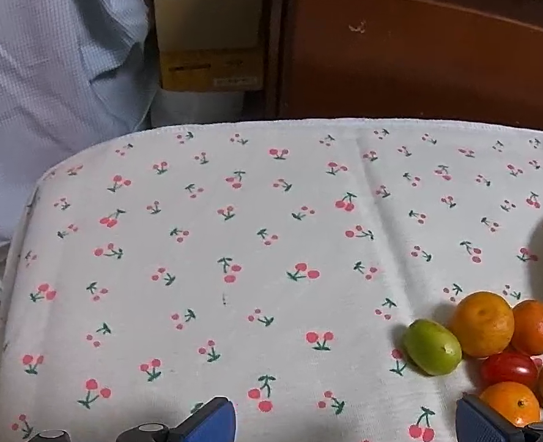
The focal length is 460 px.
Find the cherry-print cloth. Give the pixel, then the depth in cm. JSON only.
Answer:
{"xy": [236, 300], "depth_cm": 24.5}

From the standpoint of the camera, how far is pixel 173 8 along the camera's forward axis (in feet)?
1.611

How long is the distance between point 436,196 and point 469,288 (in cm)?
8.2

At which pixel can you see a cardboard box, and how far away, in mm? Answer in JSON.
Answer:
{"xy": [208, 31], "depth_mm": 508}

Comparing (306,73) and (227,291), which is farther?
(306,73)

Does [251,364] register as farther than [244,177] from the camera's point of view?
No

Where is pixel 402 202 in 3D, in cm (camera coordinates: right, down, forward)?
(8.9, -1.4, 30.5)

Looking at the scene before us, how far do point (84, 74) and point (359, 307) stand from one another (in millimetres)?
411

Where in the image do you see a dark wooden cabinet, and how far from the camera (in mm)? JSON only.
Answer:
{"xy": [468, 37], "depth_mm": 366}

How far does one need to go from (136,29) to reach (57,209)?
0.970 ft

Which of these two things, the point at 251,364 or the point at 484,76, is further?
the point at 484,76

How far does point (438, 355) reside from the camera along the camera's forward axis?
0.204m

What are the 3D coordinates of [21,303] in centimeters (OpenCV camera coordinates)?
(-15.1, 4.2, 24.0)

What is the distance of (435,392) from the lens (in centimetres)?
20.4

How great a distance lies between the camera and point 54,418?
0.624 ft

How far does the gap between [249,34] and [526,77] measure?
0.310m

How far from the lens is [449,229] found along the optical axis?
290 millimetres

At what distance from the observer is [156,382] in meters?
0.208

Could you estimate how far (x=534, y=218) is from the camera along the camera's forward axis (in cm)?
30.3

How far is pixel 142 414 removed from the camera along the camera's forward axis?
196 mm
